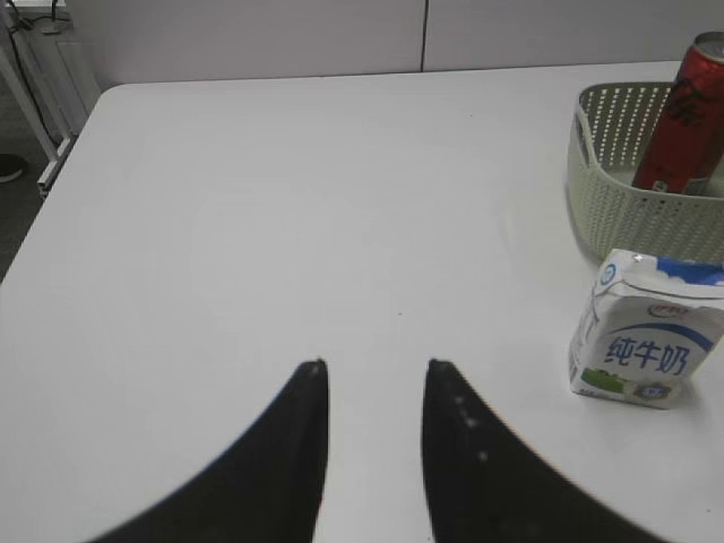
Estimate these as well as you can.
So how far is point x=697, y=284 from point x=496, y=178? Answer in meters. Roughly is fine.
0.26 m
is point x=584, y=17 nearer to camera compared to point x=620, y=414
no
How far does point x=204, y=207 lie from the point of view of this shot? Answer in meters. Roughly is fine.
0.51 m
Give the range difference of point x=496, y=178 relative to point x=15, y=320. Answer in meters. Roughly is fine.
0.12 m
depth from camera for point x=282, y=494
Answer in meters. Roughly is fine.
0.07 m
What's the depth of point x=697, y=284 in this frame? Answer in meters. Roughly is fine.
0.31 m
